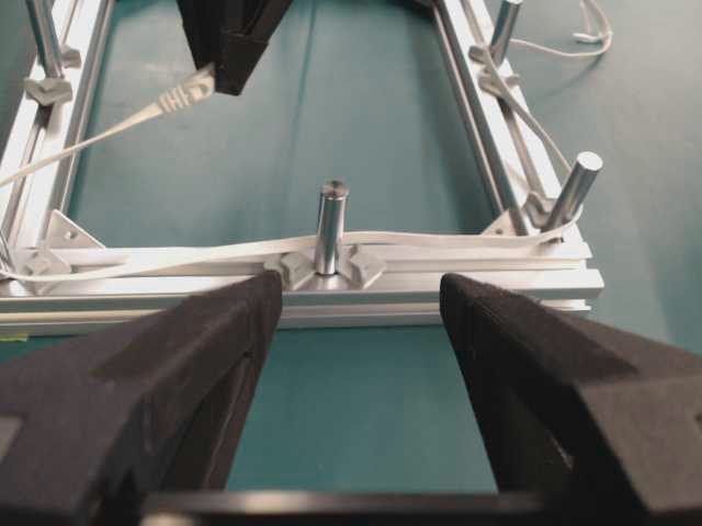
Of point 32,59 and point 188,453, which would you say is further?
point 32,59

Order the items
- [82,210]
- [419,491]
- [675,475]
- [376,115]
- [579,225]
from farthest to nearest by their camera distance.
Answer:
1. [376,115]
2. [579,225]
3. [82,210]
4. [419,491]
5. [675,475]

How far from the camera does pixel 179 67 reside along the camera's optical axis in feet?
1.523

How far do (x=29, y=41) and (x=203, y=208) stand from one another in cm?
19.7

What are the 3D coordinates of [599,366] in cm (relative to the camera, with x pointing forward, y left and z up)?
(9.5, -3.6, -1.5)

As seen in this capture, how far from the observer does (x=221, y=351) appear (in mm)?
112

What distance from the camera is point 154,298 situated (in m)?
0.313

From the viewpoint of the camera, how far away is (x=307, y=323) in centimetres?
33.5

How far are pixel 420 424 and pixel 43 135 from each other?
0.821 ft

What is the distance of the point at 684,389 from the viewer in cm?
9.0

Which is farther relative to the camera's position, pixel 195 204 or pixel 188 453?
pixel 195 204

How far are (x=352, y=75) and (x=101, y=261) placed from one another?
233 mm

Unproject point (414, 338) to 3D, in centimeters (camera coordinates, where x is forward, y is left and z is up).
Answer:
(34.3, -3.7, -3.9)

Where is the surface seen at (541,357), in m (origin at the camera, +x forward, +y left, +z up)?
(0.103, -0.030, -0.015)

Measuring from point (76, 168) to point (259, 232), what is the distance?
0.362 feet

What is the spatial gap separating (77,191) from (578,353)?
0.337 metres

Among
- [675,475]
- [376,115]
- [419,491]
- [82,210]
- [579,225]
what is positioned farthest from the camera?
[376,115]

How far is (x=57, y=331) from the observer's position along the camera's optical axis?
0.321 meters

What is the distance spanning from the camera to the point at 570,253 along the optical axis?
349 mm

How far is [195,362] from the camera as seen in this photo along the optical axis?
9.8cm

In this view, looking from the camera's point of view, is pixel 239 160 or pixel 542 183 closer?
pixel 542 183

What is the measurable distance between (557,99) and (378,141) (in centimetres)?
14.0

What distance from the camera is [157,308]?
12.59 inches
